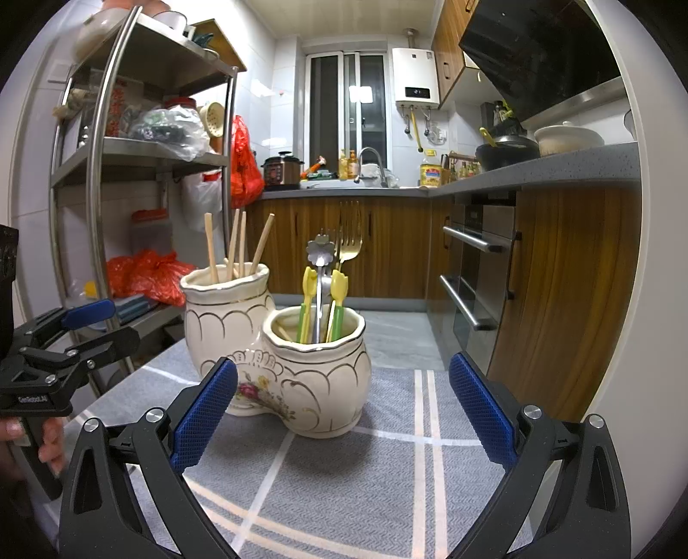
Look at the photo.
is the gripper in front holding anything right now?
nothing, its jaws are open

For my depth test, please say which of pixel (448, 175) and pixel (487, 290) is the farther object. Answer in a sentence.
Given pixel (448, 175) and pixel (487, 290), the farther one from the lens is pixel (448, 175).

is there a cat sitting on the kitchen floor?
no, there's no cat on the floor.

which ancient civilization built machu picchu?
the inca built machu picchu in the 15th century.

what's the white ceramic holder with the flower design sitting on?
it's sitting on a table covered with a grey striped cloth.

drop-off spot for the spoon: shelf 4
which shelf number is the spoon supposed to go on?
the spoon should go on shelf 4.

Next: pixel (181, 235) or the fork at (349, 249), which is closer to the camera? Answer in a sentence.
Of the two, pixel (181, 235) and the fork at (349, 249), the one nearest the camera is the fork at (349, 249).

